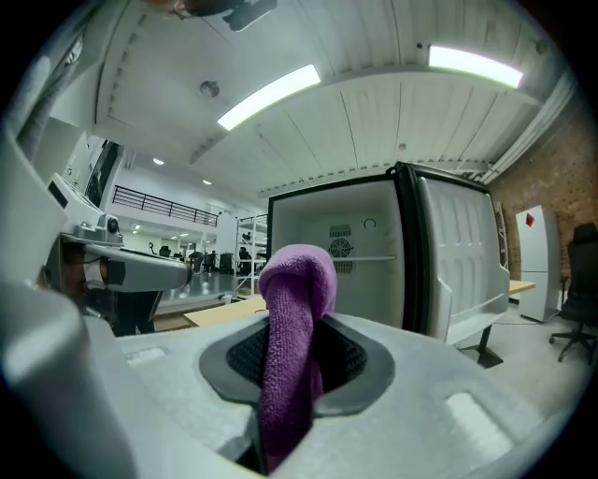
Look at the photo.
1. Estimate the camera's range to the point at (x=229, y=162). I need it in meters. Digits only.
2.26
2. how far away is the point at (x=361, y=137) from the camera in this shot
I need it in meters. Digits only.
1.77
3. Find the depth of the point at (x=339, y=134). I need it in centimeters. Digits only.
175
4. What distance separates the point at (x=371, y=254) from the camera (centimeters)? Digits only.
48
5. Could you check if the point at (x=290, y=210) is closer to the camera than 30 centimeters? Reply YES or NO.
NO
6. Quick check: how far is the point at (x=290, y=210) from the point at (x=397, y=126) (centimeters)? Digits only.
224
